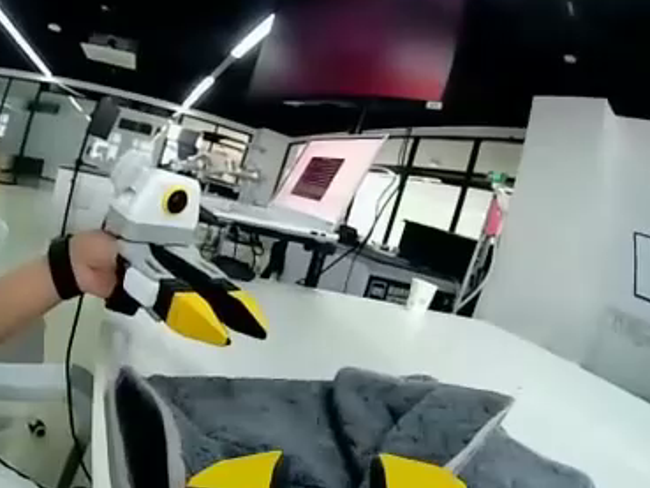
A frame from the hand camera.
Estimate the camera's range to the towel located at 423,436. The camera is 21 centimetres from the towel located at 423,436.
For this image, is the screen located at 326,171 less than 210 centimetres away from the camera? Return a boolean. True
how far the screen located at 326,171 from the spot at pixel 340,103 About 17 centimetres, straight-line.
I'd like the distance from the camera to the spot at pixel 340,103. Its depth is about 81 centimetres.
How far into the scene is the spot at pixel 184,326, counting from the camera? Roughly 24 centimetres.
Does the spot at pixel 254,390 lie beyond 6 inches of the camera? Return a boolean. True
